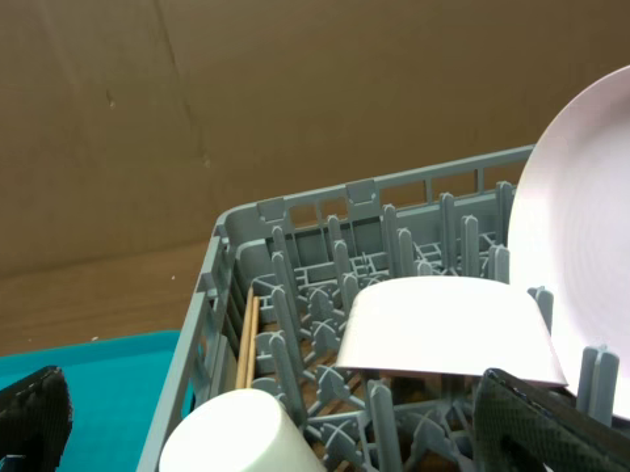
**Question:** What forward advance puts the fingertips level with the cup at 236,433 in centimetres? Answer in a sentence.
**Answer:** The gripper's remaining advance to be level with the cup at 236,433 is 5.1 centimeters.

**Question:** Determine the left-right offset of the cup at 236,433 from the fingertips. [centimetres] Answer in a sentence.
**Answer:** The horizontal offset in the image from the tool tip to the cup at 236,433 is 1.4 centimeters left.

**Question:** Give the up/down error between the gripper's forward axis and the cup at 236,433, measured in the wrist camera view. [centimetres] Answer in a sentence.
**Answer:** Seen from the wrist camera, the cup at 236,433 sits off the gripper axis vertically, at 7.3 centimeters down.

